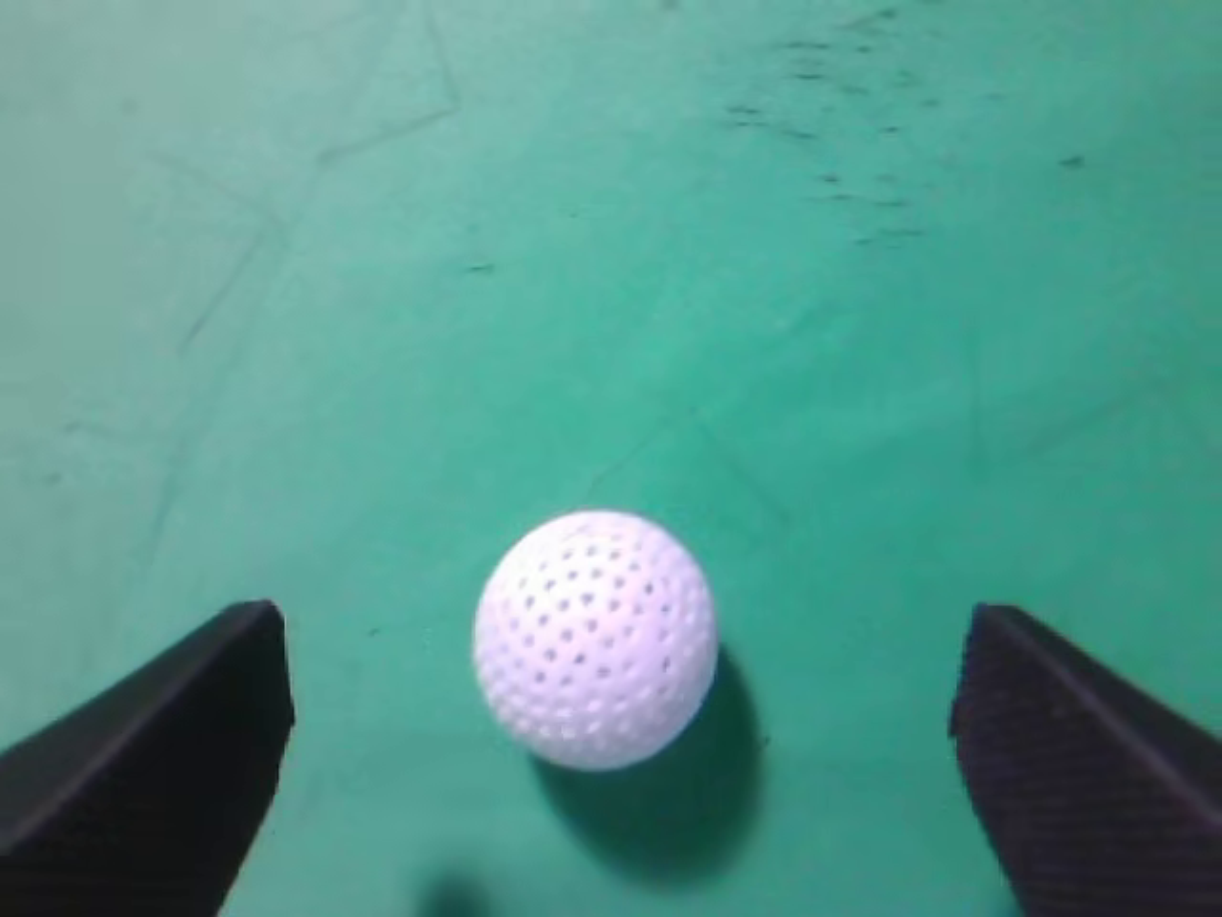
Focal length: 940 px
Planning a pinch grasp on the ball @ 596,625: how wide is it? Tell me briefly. About 3.8 centimetres, judging by the image.
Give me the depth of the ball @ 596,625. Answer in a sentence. It's 13.9 centimetres away.
